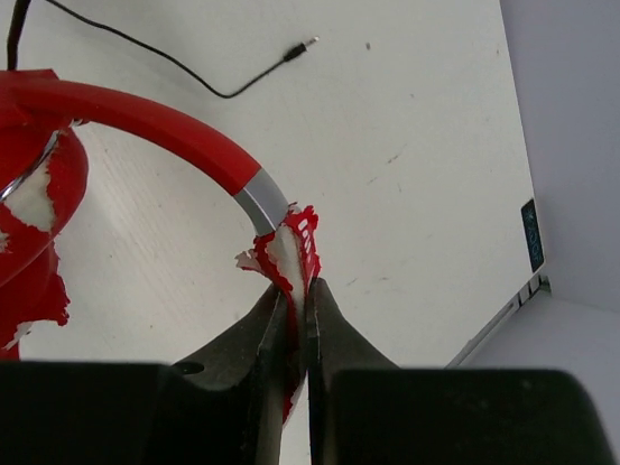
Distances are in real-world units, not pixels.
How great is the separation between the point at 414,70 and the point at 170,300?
1.074 feet

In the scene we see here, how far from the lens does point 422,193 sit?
18.97 inches

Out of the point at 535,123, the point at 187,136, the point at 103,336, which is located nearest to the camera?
the point at 187,136

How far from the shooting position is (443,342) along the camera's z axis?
21.24 inches

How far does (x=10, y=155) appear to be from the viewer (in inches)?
4.75

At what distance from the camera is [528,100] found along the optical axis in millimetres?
551

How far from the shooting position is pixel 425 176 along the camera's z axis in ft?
1.580

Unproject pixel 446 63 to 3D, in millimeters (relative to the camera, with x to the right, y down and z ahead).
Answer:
(150, -185, 477)

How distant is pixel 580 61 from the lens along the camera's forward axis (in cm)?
48.3

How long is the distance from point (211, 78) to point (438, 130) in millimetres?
263

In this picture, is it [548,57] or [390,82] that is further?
[548,57]

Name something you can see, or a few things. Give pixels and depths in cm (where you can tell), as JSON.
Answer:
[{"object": "thin black cable", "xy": [176, 62]}, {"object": "headband", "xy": [296, 242], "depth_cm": 11.9}]

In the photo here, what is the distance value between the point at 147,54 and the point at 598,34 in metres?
0.453

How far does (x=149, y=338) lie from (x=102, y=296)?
0.049 meters

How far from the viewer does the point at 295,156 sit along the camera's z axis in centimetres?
38.7

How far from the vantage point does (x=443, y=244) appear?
0.514 metres

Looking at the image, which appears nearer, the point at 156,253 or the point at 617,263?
the point at 156,253

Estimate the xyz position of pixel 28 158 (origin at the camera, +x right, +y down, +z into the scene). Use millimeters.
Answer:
(-79, -21, 124)
